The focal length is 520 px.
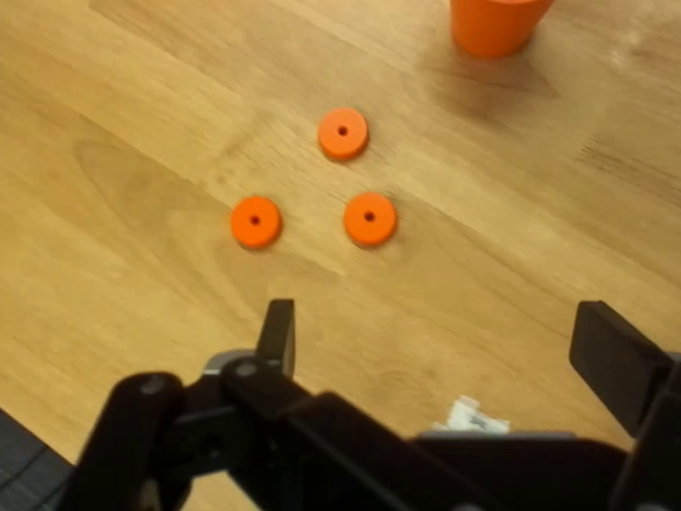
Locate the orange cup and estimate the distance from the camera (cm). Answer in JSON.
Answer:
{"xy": [494, 28], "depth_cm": 32.9}

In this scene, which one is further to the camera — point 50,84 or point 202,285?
point 50,84

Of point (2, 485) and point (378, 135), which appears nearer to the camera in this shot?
point (378, 135)

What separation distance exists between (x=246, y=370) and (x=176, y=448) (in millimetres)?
21

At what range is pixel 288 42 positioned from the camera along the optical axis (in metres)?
0.40

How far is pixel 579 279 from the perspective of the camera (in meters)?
0.35

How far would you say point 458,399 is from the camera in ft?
1.15

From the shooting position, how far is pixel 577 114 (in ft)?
1.21

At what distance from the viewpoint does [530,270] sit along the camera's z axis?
0.36 m

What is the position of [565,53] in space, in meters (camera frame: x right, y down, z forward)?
(0.160, -0.144, 0.374)

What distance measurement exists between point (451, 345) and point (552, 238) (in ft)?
0.33

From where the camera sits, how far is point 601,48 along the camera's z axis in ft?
1.22

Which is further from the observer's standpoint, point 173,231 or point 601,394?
point 173,231

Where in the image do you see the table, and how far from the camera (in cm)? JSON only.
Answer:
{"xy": [113, 304], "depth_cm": 38.8}

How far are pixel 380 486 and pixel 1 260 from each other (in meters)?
0.43

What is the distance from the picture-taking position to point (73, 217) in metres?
0.40

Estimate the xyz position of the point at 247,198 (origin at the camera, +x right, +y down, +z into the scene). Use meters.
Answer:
(-0.068, -0.041, 0.377)

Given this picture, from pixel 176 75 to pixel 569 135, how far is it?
0.975ft

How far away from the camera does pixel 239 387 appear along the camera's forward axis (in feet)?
0.36
